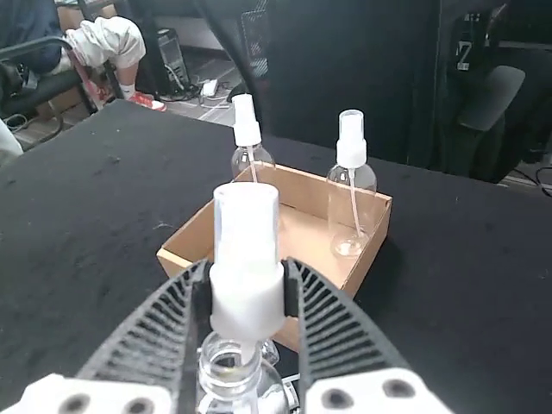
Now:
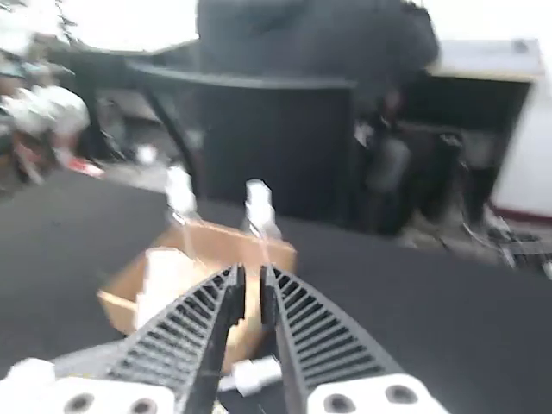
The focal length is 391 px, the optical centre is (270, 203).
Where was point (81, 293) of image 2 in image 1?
[141, 245]
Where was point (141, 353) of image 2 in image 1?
on the gripper
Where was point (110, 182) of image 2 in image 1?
[171, 114]
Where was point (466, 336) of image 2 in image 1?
out of view
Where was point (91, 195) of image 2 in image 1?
[151, 129]
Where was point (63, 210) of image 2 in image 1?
[121, 146]
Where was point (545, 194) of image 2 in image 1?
out of view
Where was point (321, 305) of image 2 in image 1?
on the gripper
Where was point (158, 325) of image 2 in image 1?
on the gripper
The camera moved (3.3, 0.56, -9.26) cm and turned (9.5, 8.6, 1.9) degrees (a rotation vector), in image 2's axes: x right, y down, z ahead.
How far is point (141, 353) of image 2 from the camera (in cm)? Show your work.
In image 1: it moves with the camera, so can't triangulate
Depth by eye: about 9.0 cm
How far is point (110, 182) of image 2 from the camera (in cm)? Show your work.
In image 1: (171, 114)
Lens distortion: small
Corrected for the turn = (171, 114) rotated by (-9.5, -8.6, -1.9) degrees = (107, 182)
Disparity in x = 107 - 110 = -3 px, too small to triangulate
Depth by eye: about 62.0 cm
